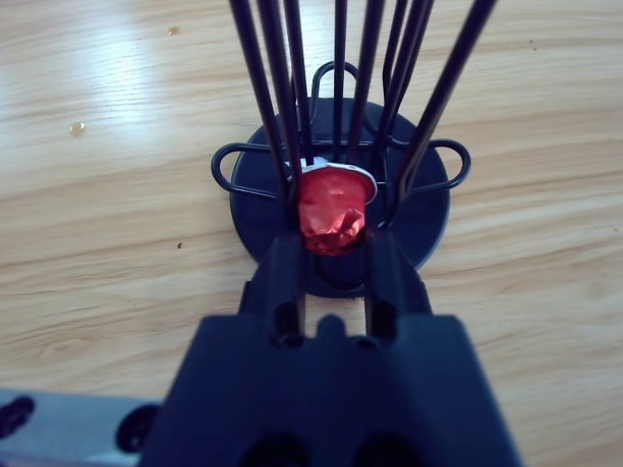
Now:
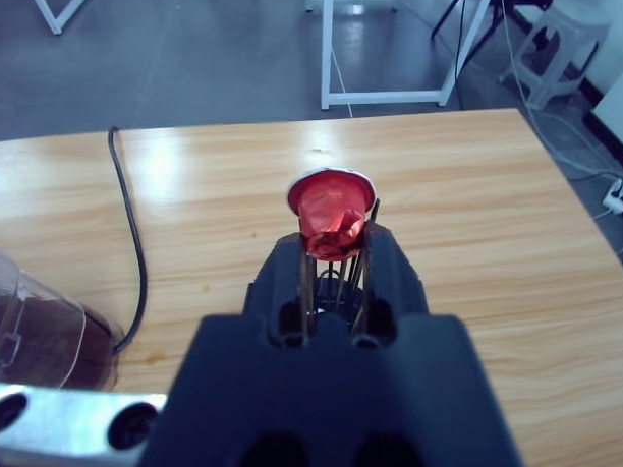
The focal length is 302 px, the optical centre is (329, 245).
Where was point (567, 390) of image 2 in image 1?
out of view
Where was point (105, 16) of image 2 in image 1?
out of view
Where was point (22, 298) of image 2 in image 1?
out of view
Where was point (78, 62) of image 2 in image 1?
out of view
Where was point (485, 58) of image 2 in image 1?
out of view
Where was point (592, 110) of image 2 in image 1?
out of view
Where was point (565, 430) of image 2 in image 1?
out of view
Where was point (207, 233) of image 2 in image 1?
[83, 33]
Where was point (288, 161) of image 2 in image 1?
out of view
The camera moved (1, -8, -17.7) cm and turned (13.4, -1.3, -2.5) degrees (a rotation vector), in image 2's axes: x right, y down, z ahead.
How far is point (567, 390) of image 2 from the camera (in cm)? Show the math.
Same point in image 1: out of view, so can't triangulate
Depth by eye ≈ 31.6 cm
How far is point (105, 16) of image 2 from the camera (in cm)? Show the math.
Same point in image 1: out of view, so can't triangulate
Depth by eye ≈ 227.2 cm
